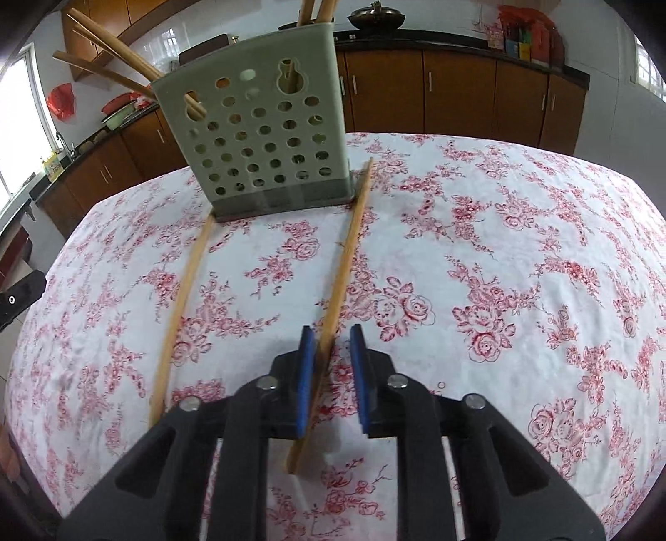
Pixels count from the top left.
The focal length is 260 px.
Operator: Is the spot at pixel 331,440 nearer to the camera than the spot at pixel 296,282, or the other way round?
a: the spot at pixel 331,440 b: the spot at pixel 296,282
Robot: a: the spot at pixel 331,440
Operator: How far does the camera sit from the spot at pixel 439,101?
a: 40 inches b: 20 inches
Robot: a: 40 inches
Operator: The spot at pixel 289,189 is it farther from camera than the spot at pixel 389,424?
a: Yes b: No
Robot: a: Yes
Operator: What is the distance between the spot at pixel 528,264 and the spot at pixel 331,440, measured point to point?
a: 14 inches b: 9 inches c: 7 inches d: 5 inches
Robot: c: 7 inches
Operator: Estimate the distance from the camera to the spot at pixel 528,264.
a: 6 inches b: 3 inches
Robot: a: 6 inches
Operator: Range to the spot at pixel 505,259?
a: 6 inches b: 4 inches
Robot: a: 6 inches
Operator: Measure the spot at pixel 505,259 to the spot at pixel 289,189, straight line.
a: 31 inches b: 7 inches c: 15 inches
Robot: b: 7 inches
